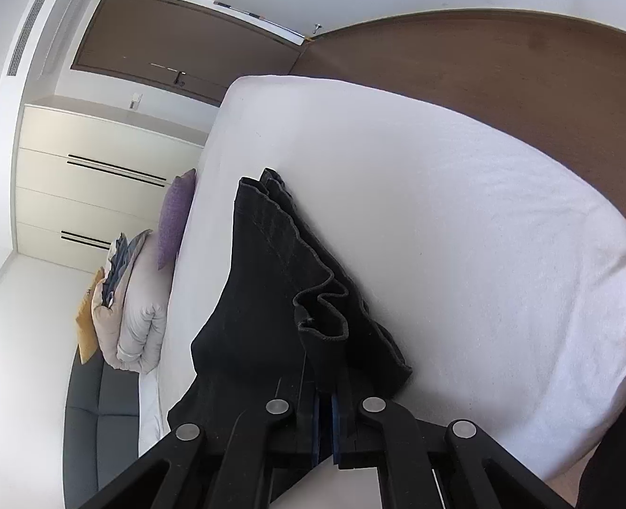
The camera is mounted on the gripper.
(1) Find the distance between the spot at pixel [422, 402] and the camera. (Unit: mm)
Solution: around 119 mm
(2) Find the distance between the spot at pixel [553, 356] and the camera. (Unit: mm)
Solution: around 74 mm
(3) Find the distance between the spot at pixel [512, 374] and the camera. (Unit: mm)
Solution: around 87 mm
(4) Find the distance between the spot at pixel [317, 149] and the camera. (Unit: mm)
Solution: around 265 mm
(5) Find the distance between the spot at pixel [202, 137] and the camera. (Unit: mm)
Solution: around 2414 mm
